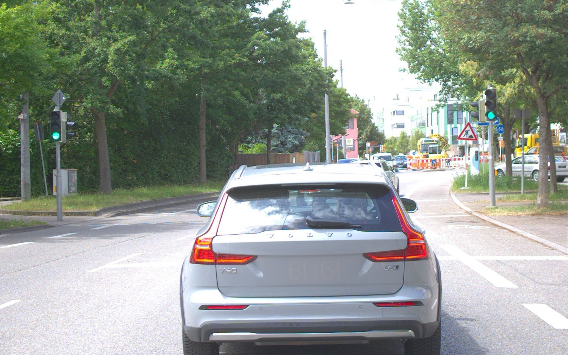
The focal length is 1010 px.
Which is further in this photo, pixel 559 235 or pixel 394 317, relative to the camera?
pixel 559 235

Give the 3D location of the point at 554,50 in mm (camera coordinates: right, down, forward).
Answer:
(6181, -2779, 22975)

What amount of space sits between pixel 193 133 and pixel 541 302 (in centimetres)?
4701

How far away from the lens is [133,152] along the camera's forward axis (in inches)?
1976

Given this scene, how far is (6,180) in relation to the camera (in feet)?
143

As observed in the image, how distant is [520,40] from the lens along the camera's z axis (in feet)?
75.2

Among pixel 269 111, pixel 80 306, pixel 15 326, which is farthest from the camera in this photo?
pixel 269 111

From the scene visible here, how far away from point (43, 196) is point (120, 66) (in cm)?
653

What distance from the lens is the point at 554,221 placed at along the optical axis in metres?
22.4

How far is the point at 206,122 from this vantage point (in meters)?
56.5

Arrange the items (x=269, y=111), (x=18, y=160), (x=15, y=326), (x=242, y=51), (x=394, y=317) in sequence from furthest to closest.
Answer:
(x=269, y=111)
(x=242, y=51)
(x=18, y=160)
(x=15, y=326)
(x=394, y=317)

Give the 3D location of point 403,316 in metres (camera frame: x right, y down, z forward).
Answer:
(0.77, 0.90, 6.42)

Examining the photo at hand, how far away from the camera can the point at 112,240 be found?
21733 millimetres

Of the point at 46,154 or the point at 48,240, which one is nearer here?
the point at 48,240

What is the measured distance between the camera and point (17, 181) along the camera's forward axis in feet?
143

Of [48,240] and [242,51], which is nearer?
[48,240]

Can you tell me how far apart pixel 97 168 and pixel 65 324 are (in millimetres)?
37970

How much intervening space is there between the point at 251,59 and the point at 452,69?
10.9m

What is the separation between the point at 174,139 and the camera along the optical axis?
53.8 m

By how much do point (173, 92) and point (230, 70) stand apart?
4684 millimetres

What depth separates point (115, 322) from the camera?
9882mm

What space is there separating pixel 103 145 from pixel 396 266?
42.1 metres

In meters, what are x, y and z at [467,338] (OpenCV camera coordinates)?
(1.59, 1.39, 8.65)
